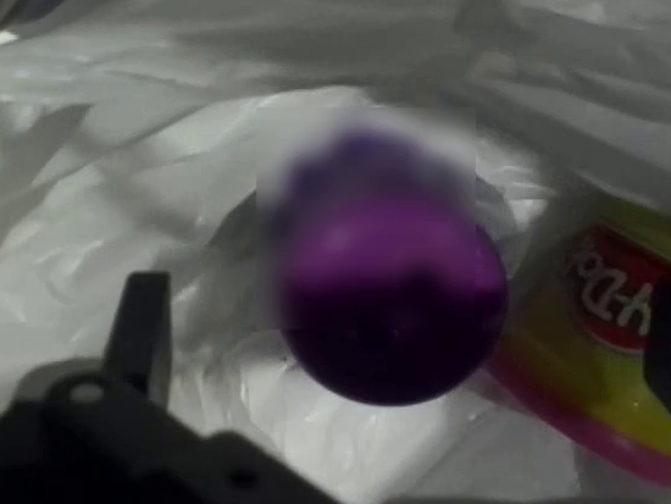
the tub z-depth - 7 inches
